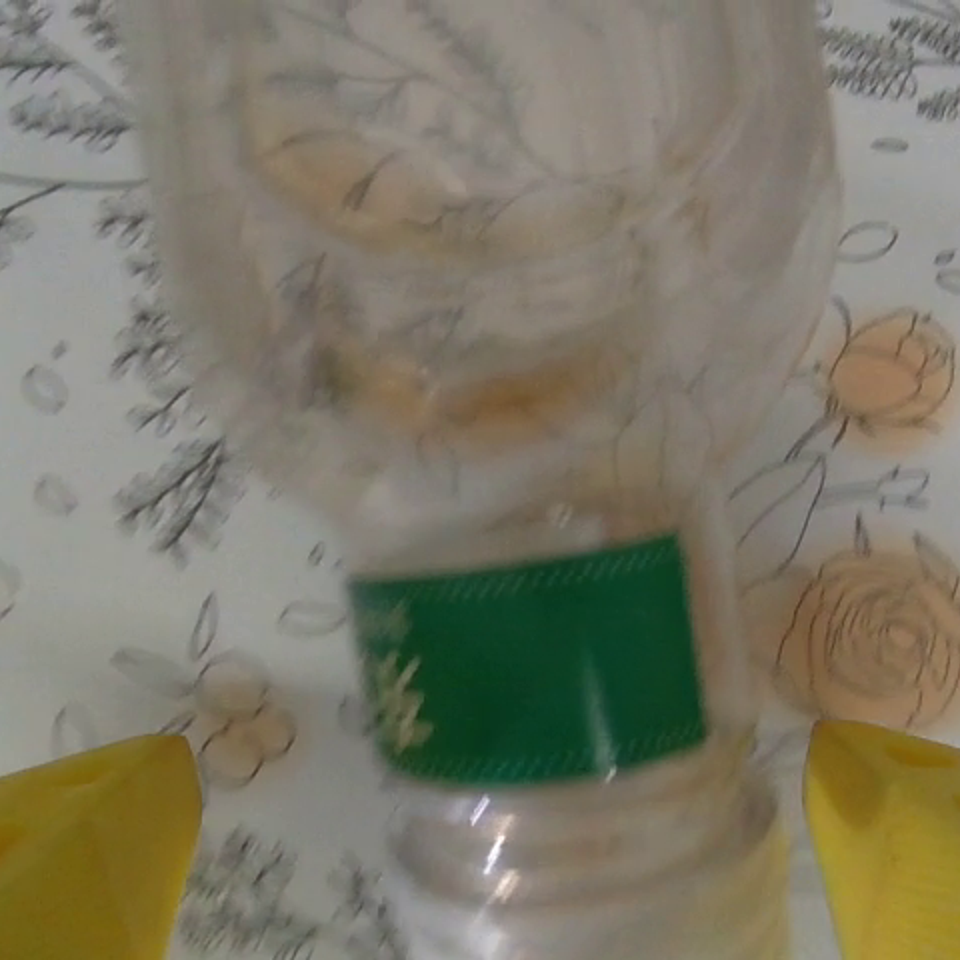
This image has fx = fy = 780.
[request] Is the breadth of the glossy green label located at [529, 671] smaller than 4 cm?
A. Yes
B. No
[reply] A
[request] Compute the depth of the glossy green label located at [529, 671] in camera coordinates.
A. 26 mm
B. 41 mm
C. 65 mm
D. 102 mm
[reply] C
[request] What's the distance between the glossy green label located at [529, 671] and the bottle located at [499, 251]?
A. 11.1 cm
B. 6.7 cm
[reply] B
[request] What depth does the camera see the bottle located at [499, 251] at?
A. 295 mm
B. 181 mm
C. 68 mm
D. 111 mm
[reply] D
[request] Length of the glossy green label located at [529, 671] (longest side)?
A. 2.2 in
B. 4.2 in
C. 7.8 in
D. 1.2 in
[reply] D
